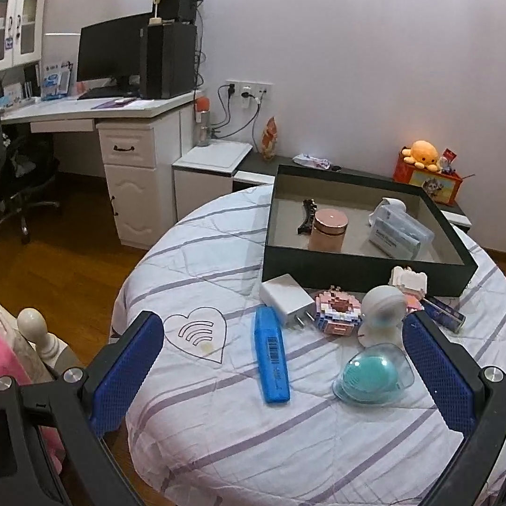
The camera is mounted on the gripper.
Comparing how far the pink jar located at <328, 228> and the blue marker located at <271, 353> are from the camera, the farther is the pink jar.
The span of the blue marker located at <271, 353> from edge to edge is 1 inch.
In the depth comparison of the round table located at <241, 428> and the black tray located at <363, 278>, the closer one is the round table.
